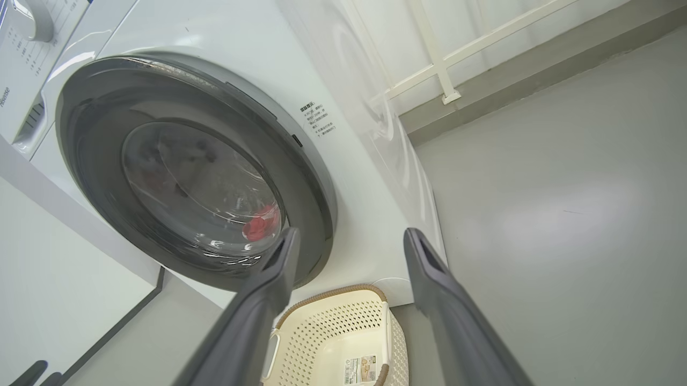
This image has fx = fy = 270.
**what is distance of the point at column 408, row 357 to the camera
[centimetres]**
roughly 49.0 cm

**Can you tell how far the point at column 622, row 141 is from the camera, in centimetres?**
roughly 58.9 cm

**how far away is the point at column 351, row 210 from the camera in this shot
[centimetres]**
roughly 44.2 cm

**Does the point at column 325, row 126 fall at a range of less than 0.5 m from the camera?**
yes

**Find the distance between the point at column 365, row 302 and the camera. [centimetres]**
roughly 57.2 cm

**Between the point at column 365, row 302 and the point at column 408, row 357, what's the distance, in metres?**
roughly 0.131 m

